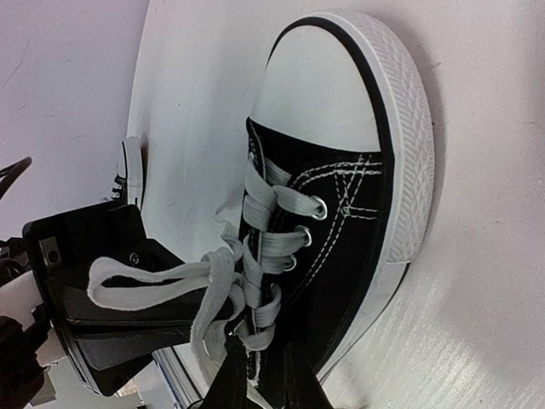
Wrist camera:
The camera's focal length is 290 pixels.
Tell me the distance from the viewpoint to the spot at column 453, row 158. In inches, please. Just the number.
3.6
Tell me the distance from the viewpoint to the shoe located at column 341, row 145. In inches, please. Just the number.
3.6
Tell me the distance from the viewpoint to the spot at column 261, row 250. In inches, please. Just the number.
4.5
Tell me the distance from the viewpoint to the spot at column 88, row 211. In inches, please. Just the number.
5.4
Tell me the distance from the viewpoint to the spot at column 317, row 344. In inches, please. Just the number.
4.6
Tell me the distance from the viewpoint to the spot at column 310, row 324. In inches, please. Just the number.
4.7
